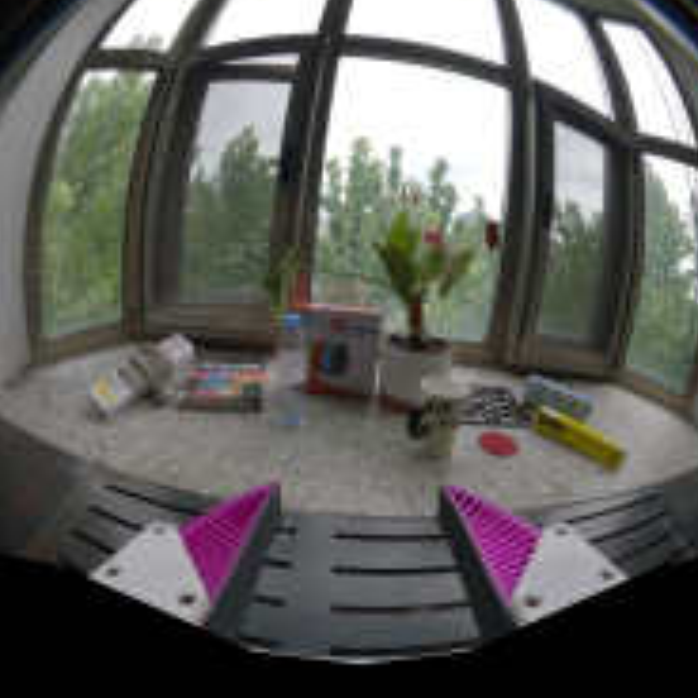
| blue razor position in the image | can't see any blue razor |
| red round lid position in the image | <498, 438> |
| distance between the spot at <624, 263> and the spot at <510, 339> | 24.8 inches |
